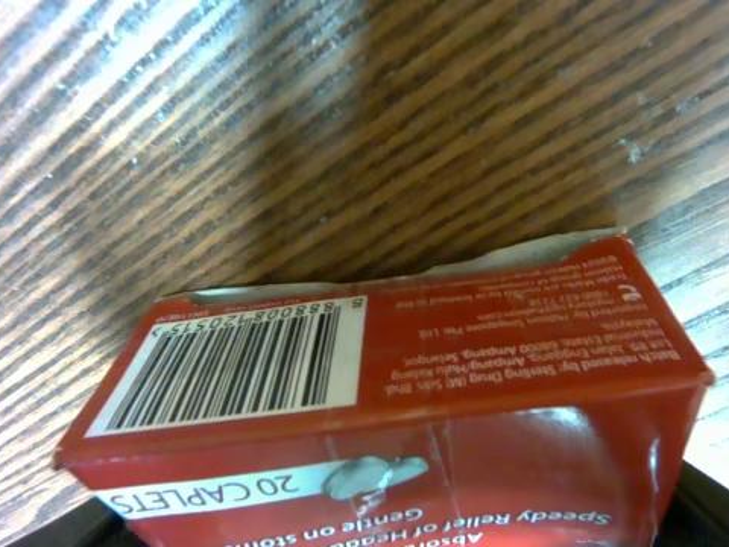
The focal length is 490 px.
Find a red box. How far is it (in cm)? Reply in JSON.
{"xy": [456, 409], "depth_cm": 5.2}
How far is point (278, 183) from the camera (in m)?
0.07
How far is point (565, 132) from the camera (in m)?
0.06
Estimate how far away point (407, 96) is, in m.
0.06
